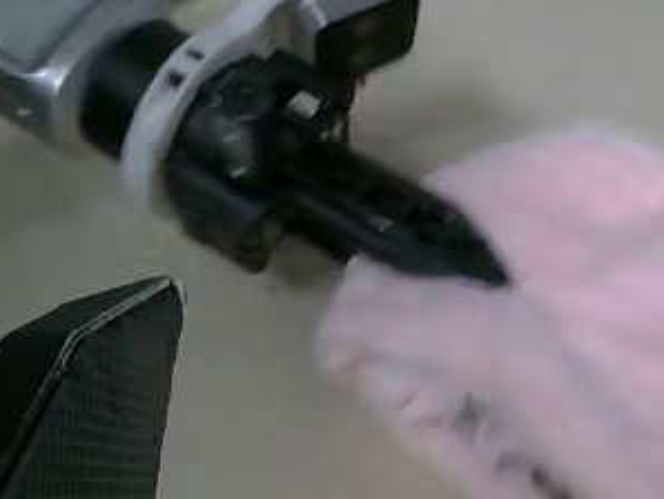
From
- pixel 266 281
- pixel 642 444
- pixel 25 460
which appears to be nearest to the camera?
pixel 25 460

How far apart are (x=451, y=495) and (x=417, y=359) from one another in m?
0.04

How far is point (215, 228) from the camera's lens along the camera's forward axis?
263 mm

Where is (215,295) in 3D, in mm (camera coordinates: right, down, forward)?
(-40, 16, 307)

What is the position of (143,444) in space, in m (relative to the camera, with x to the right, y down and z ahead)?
(-0.018, 0.019, 0.087)

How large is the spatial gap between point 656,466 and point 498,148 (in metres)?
0.16

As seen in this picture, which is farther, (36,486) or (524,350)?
(524,350)

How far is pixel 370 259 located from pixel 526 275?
0.166 ft

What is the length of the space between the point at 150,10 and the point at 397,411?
149 millimetres

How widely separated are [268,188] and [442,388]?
0.258 ft

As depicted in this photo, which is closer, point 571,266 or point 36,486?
point 36,486

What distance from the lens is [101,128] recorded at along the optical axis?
275 mm

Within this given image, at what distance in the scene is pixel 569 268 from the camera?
0.28m

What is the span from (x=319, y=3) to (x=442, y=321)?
10.3cm

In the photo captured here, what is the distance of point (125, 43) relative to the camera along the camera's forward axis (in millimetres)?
275

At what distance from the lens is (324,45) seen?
0.891 feet

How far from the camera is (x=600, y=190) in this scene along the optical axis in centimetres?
30.4

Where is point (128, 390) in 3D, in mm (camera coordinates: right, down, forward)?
(-19, 13, 84)

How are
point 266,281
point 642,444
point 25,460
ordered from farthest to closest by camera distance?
point 266,281 > point 642,444 > point 25,460

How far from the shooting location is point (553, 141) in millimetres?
325

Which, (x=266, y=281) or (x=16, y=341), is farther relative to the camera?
(x=266, y=281)

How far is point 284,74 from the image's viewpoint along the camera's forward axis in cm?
26.1

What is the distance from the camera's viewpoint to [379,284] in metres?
0.28
